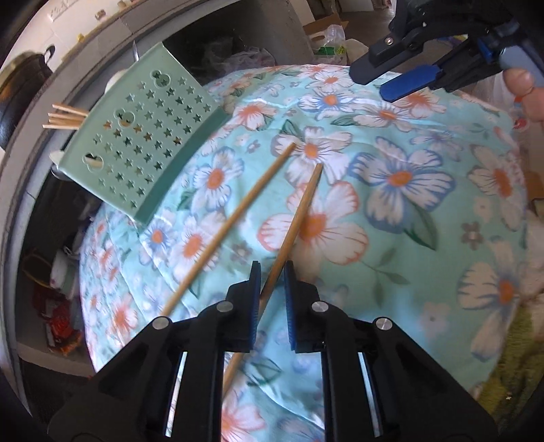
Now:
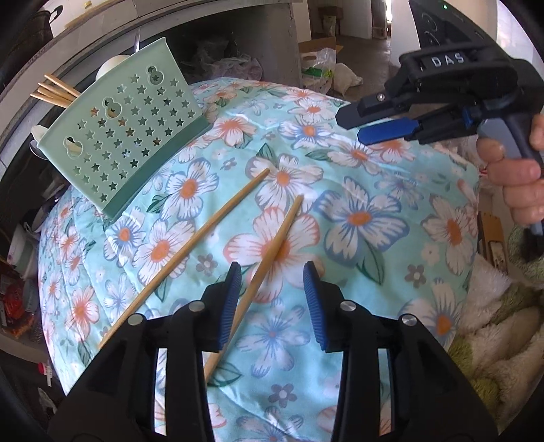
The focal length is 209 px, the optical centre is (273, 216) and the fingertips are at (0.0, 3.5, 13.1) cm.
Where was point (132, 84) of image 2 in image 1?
[139, 91]
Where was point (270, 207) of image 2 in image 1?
[303, 183]
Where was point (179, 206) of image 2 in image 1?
[207, 198]
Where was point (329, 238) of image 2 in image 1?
[370, 204]
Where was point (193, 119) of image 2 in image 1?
[210, 113]
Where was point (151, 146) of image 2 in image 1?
[172, 146]
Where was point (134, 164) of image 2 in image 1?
[158, 166]
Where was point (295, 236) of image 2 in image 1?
[331, 206]
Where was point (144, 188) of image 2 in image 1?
[172, 187]
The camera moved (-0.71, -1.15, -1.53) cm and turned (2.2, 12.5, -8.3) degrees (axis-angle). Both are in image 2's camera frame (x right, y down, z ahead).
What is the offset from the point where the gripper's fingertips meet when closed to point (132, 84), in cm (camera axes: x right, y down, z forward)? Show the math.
Same point in image 1: (139, 91)
Lens distortion: too large to triangulate
Estimated depth ~ 15.1 cm
Right of the camera ~ -15.1 cm
Down from the camera ~ -14.2 cm
Offset = (right, down, depth) - fingertips = (-15.1, -14.2, 15.1) - (0.0, 3.5, 13.1) = (-15.1, -17.7, 2.0) cm
Is that point where the fingertips would close? no
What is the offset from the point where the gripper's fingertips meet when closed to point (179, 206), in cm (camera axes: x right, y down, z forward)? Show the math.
Same point in image 1: (207, 198)
Lens distortion: too large to triangulate
Estimated depth ~ 18.1 cm
Right of the camera ~ -8.8 cm
Down from the camera ~ -0.9 cm
Offset = (right, down, depth) - fingertips = (-8.8, -0.9, 18.1) - (0.0, 3.5, 13.1) = (-8.8, -4.4, 5.0) cm
Is that point where the fingertips would close? no
